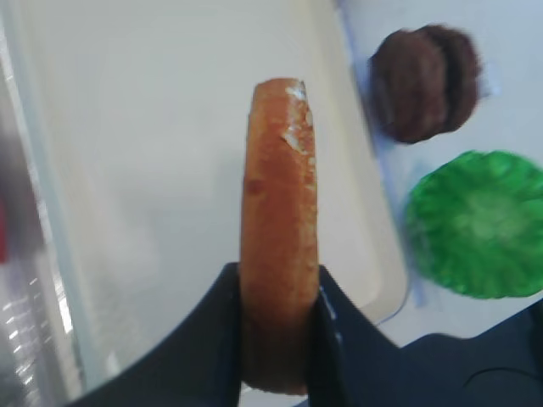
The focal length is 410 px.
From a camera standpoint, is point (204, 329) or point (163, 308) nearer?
point (204, 329)

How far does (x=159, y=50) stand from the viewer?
0.321 meters

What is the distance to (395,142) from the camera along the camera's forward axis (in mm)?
362

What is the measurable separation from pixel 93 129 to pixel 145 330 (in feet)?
0.482

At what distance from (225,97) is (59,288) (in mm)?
182

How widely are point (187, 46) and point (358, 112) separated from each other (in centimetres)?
14.9

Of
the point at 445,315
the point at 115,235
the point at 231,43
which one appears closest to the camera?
the point at 115,235

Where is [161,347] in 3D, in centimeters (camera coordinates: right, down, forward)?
(-2.0, 2.9, 7.5)

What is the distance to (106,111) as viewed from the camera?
30.3 cm

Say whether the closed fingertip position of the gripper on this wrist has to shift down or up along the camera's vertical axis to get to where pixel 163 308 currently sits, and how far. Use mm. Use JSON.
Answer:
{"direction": "down", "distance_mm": 61}

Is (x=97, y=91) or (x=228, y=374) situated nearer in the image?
(x=228, y=374)

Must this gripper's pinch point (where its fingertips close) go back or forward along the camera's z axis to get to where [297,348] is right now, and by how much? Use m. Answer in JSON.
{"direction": "back", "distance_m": 0.029}

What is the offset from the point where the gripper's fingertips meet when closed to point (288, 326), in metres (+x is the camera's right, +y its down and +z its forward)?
(0.002, 0.003, -0.030)

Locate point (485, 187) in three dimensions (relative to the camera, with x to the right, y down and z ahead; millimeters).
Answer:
(166, 3, 325)

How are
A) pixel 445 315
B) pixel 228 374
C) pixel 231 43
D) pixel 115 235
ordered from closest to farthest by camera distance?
pixel 228 374, pixel 115 235, pixel 231 43, pixel 445 315

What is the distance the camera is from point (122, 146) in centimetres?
30.4

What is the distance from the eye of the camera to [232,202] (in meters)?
0.325

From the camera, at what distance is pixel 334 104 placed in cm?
36.4

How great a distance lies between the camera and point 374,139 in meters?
0.362

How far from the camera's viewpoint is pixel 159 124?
0.315 meters

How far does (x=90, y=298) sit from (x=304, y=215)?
0.799ft

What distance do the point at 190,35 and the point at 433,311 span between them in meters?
0.318

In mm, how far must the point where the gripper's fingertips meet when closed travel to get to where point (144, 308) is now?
205

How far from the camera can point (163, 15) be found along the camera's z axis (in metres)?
0.325

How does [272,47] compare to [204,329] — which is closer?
[204,329]

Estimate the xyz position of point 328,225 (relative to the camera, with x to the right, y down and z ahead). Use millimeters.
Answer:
(48, 35, 354)
